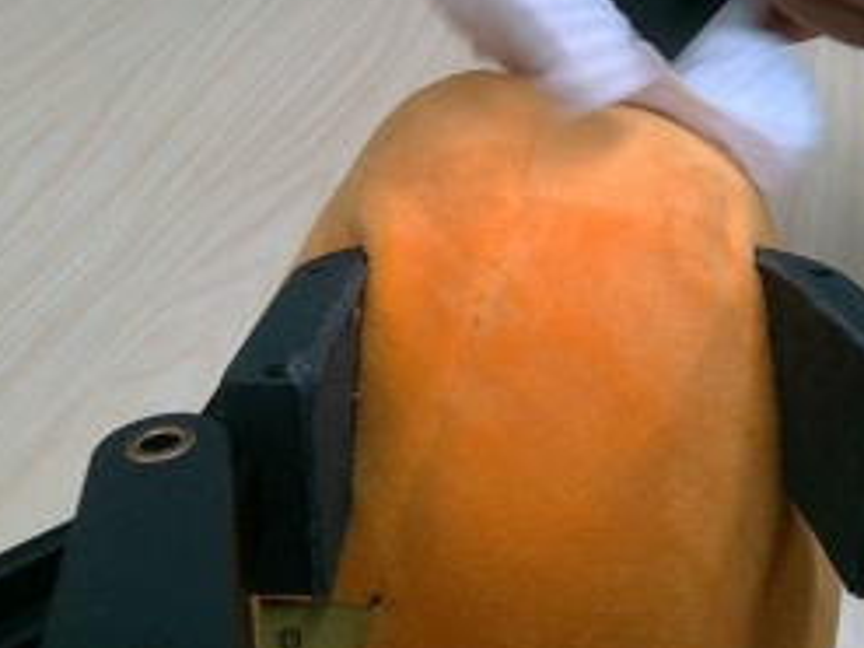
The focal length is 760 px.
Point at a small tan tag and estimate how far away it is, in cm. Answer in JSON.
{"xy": [309, 632], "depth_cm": 7.9}
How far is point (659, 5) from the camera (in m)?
0.131
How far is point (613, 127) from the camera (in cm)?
10.7
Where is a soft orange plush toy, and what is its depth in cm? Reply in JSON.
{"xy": [582, 541], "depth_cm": 8.2}
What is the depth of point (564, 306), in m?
0.090
